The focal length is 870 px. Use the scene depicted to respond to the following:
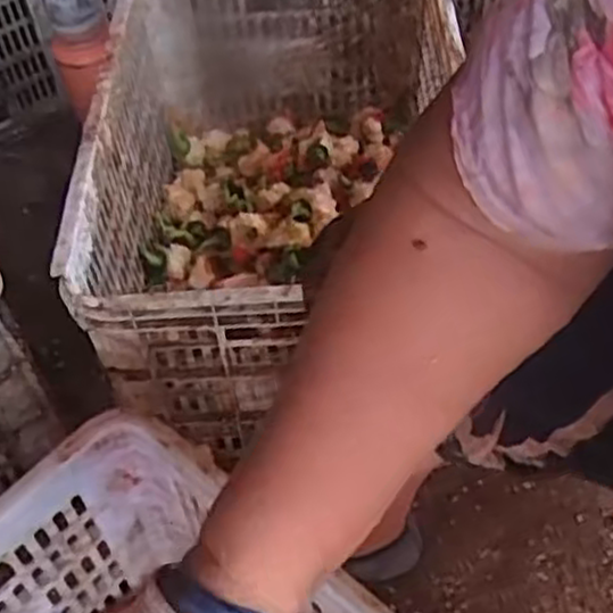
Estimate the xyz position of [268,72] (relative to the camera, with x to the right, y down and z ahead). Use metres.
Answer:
(-0.048, -0.300, 1.103)

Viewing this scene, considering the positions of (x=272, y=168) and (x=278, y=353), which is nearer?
(x=278, y=353)

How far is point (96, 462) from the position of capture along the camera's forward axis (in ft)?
1.981

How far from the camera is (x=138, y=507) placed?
678 mm

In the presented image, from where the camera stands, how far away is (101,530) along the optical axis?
26.19 inches

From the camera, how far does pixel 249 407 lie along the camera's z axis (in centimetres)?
81.6

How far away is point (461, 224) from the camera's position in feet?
1.174

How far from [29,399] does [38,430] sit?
0.141ft

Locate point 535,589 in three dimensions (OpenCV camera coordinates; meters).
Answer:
(0.209, 0.259, 0.812)

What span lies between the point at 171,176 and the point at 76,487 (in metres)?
0.558

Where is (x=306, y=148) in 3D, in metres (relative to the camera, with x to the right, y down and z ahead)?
(0.000, -0.192, 1.047)

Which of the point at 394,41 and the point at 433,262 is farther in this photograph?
the point at 394,41

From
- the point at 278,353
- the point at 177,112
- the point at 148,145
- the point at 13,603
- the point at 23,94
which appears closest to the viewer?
the point at 13,603

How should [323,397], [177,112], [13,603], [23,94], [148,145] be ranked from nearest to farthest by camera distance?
[323,397] → [13,603] → [148,145] → [177,112] → [23,94]

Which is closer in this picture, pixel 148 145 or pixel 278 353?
pixel 278 353

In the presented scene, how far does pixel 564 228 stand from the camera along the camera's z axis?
0.331m

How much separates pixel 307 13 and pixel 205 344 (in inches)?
20.13

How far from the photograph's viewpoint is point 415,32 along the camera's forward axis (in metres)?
1.033

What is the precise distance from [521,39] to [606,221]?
0.075 metres

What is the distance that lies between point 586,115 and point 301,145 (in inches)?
30.98

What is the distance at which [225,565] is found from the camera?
1.041 ft

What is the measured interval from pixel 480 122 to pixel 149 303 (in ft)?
1.303

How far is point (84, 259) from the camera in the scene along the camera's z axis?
0.727m
